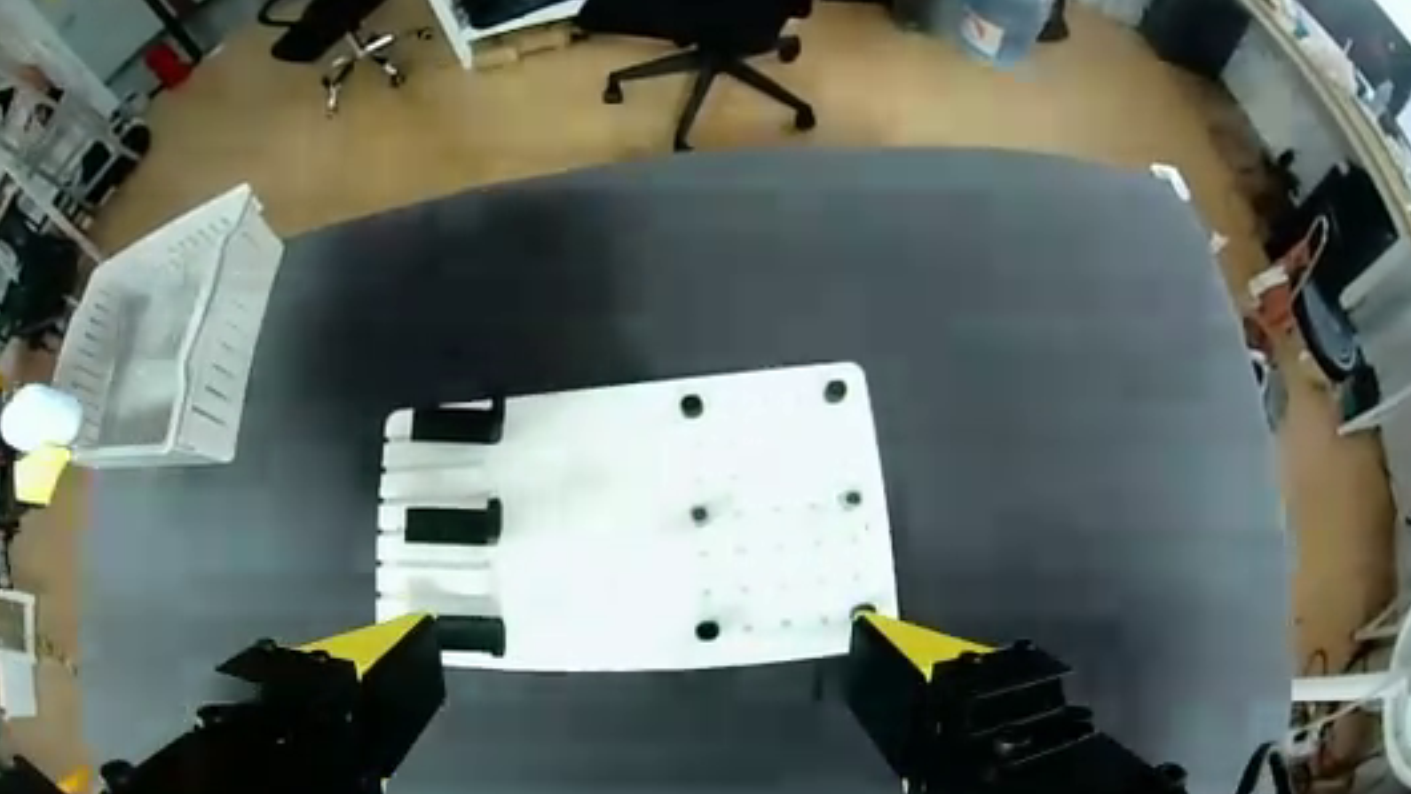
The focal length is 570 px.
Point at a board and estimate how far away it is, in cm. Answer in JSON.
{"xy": [645, 510], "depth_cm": 30.0}
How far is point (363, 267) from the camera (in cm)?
39.9
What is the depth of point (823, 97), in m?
1.349
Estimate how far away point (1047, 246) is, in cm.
32.4
